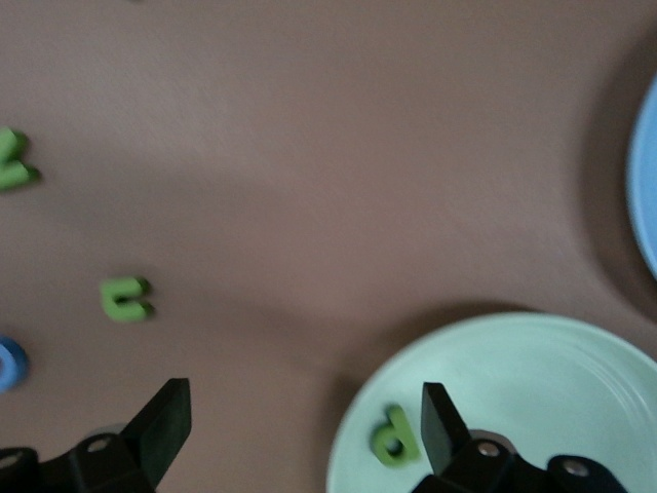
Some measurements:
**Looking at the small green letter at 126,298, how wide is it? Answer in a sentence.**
I'd put it at 2.5 cm.

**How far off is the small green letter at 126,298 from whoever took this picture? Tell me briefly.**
About 23.4 cm from the camera.

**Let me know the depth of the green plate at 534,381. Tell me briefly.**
Approximately 22.3 cm.

